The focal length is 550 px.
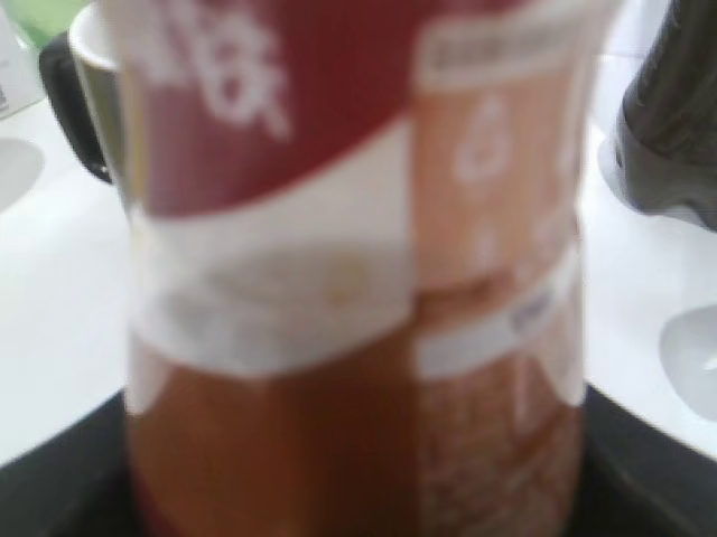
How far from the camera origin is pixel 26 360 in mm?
162

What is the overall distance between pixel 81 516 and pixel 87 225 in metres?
0.165

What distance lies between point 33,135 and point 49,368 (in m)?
0.144

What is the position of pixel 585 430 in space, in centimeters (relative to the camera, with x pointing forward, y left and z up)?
(7.6, -3.1, -2.5)

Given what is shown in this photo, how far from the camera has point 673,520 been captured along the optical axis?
5.9cm

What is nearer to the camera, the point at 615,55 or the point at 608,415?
the point at 608,415

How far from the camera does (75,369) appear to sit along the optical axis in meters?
0.159

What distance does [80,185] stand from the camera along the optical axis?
225 mm

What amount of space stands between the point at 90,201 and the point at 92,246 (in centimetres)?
2.8

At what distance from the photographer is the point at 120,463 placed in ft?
0.228

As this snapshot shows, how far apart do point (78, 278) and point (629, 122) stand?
202 millimetres

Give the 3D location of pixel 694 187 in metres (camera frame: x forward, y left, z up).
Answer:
(0.183, -0.110, 0.020)

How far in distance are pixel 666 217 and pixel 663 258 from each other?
0.022 meters

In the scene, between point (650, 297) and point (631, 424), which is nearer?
point (631, 424)

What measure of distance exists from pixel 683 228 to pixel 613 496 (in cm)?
15.0

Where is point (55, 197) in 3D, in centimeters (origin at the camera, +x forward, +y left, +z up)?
(22.0, 12.1, 2.0)

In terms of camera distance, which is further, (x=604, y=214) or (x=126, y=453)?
(x=604, y=214)

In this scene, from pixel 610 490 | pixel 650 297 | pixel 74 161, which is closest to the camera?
pixel 610 490

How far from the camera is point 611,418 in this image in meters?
0.078

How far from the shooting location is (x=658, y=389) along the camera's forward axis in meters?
0.145

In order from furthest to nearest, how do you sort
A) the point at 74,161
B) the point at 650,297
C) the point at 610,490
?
the point at 74,161
the point at 650,297
the point at 610,490

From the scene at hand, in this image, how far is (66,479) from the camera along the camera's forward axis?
0.066 meters

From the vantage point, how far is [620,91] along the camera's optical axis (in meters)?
0.257
